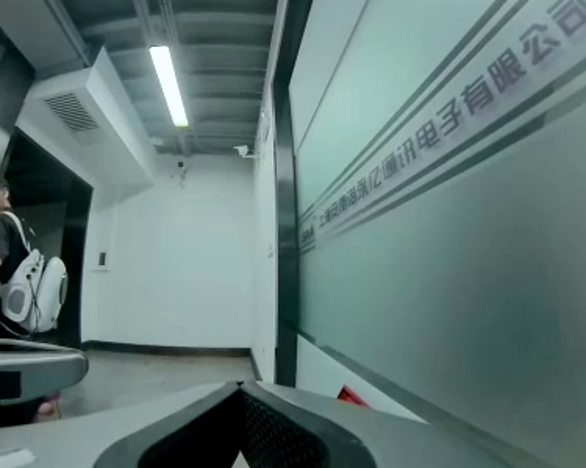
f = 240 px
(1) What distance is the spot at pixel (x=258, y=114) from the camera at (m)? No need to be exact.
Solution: 2.8 meters
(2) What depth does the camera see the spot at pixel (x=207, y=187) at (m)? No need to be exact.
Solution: 3.4 meters
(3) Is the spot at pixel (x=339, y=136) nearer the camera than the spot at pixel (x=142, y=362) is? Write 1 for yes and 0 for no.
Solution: 1
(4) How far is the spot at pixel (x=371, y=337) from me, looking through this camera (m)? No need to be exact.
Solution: 0.6 meters
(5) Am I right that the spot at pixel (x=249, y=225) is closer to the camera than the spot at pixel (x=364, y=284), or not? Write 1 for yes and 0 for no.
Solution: 0
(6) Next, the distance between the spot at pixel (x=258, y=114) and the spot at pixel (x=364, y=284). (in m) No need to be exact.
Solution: 2.7 meters
